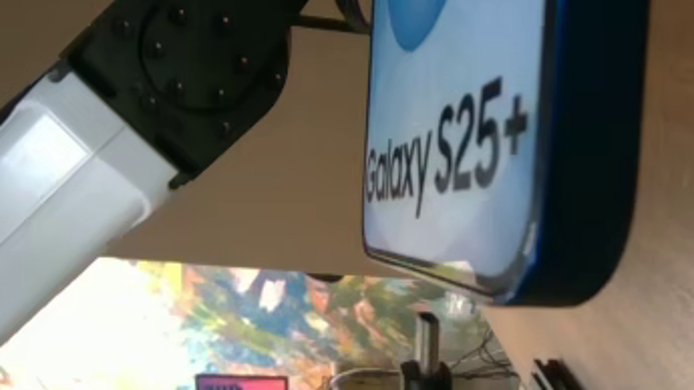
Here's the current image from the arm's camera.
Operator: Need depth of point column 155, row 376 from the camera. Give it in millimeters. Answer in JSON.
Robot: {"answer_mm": 2516}
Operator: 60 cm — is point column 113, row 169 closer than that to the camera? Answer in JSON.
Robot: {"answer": true}
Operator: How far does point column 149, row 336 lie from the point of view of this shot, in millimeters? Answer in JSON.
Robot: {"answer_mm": 2492}
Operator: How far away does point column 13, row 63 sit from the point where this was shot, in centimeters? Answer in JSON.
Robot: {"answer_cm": 82.4}
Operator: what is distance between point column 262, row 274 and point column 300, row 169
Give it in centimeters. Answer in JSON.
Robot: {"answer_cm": 171.8}
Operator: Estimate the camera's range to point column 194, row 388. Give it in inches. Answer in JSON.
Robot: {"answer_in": 99.5}
